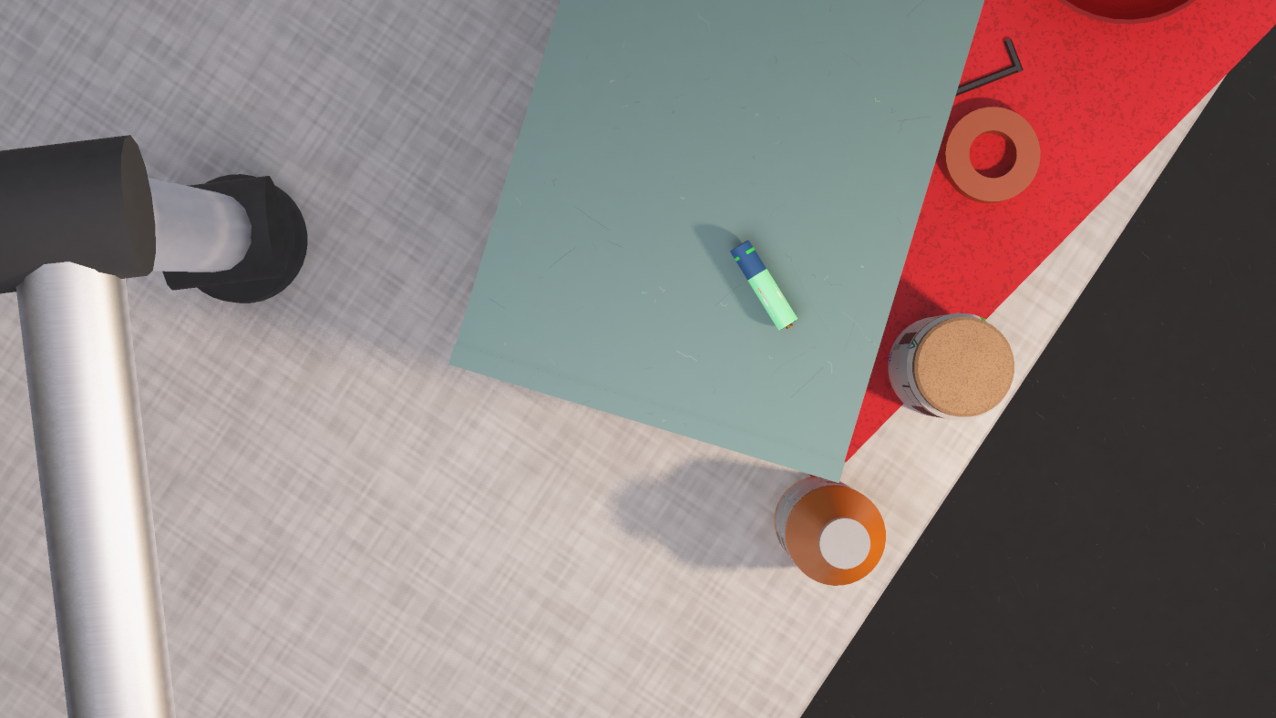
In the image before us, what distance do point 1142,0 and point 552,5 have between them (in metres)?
0.397

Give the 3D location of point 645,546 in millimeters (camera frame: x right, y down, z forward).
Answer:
(5, 127, 1564)

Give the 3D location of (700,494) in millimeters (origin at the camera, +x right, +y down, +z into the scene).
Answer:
(42, 92, 1564)

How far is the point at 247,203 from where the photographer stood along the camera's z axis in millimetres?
1442

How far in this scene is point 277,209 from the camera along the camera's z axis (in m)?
1.489

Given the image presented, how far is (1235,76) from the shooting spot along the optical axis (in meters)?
2.448

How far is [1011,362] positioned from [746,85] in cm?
40.6

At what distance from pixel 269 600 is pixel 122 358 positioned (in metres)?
0.533

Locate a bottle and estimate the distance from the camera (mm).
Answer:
[829, 530], 1368 mm

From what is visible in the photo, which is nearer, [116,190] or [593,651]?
[116,190]

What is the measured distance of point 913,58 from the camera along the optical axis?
1.089 meters

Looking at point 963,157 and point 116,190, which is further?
point 963,157

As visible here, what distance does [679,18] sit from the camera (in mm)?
1089

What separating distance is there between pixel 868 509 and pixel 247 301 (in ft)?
1.438

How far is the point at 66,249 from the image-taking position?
1033 mm

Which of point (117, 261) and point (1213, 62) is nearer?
point (117, 261)

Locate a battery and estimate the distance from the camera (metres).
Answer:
(764, 285), 1.078 metres

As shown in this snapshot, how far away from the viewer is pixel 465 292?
5.132 ft

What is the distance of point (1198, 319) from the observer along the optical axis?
2.447 m
